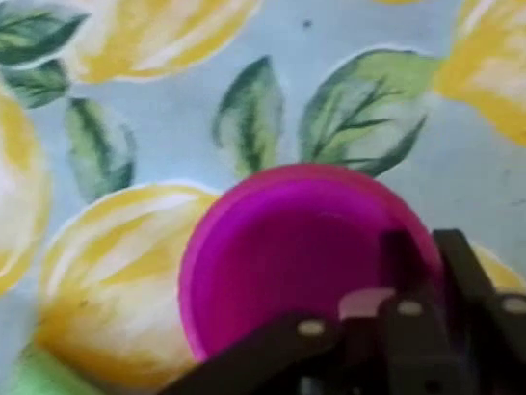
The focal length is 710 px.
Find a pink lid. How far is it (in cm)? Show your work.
Position in the image: (276, 254)
Edges: (178, 281), (417, 215)
Apparent size = √((417 - 178)² + (281 - 215)²) = 248 px
Real size ≈ 5.8 cm
Distance = focal length · real size / apparent size = 710 · 5.8 / 248 = 16.6 cm
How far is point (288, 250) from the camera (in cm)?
17.5
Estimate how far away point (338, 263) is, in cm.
17.8
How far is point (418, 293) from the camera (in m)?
0.134
